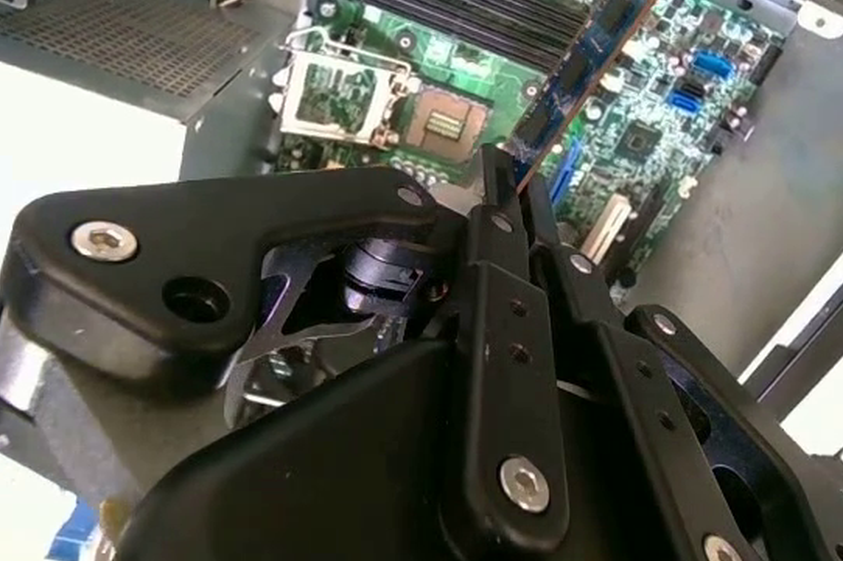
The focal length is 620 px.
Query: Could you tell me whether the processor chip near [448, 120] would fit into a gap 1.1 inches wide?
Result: nope
